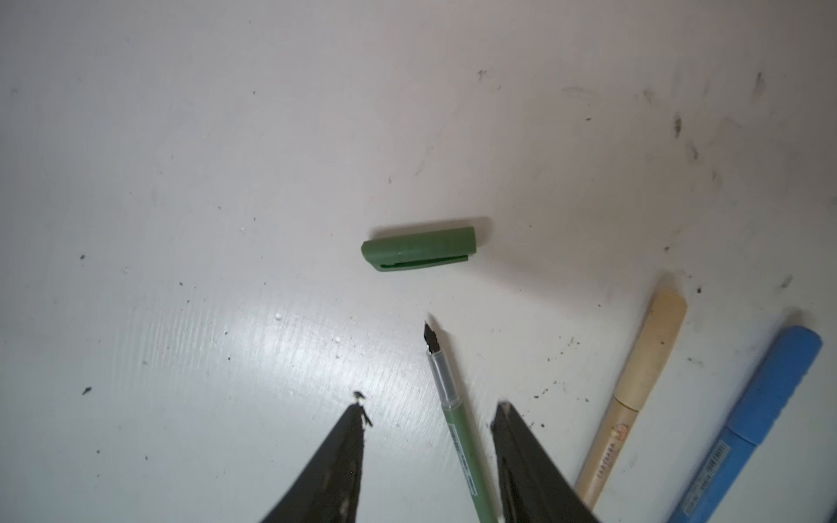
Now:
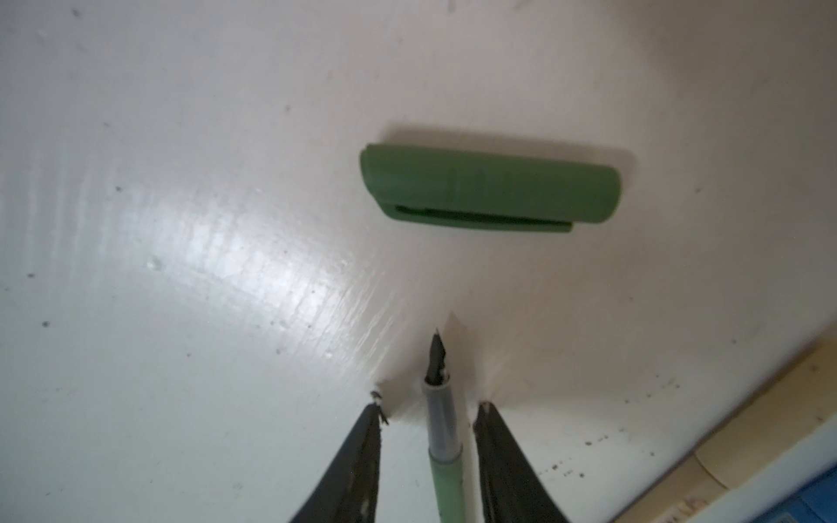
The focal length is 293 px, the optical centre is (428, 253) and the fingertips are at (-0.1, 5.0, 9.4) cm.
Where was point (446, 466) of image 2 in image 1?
[452, 409]
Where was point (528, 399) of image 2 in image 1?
[486, 366]
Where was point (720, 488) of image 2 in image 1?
[633, 412]
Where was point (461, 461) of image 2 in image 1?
[462, 406]
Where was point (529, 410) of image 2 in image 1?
[489, 375]
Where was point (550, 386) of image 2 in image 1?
[496, 355]
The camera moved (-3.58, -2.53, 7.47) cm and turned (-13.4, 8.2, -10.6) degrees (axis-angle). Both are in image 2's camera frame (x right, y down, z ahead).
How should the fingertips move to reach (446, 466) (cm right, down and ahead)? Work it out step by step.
In image 1: (452, 409)
Lens distortion: small
With the camera's turn undone = (452, 409) rotated by (13.4, -8.2, 10.6) degrees = (389, 328)
Parallax in y = 328 − 466 = -138 px
Pixels from centre = 328 − 253 = 75 px
Depth = (focal length × move down − pixels from centre × move ahead) ÷ parallax = (293 × (-2.53) − 75 × 7.47) ÷ (-138) = (-741.29 − 560.25) ÷ (-138) = -1301.54 ÷ (-138) = 9.4 cm
Right of the camera ≈ 0.6 cm
Down from the camera ≈ 6.4 cm
From the fingertips = (right, down, depth) − fingertips = (0.6, 6.4, 9.4) − (-0.1, 5.0, 9.4) = (0.7, 1.4, 0.0) cm
Between the fingers? maybe
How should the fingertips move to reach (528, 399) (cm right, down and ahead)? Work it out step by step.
In image 1: (486, 366)
Lens distortion: small
With the camera's turn undone = (486, 366) rotated by (13.4, -8.2, 10.6) degrees = (427, 296)
Parallax in y = 296 − 399 = -103 px
Pixels from centre = 296 − 253 = 43 px
Depth = (focal length × move down − pixels from centre × move ahead) ÷ parallax = (293 × (-2.53) − 43 × 7.47) ÷ (-103) = (-741.29 − 321.21) ÷ (-103) = -1062.5 ÷ (-103) = 10.3 cm
Right of the camera ≈ 3.5 cm
Down from the camera ≈ 4.8 cm
From the fingertips = (right, down, depth) − fingertips = (3.5, 4.8, 10.3) − (-0.1, 5.0, 9.4) = (3.6, -0.2, 0.9) cm
Between the fingers? maybe
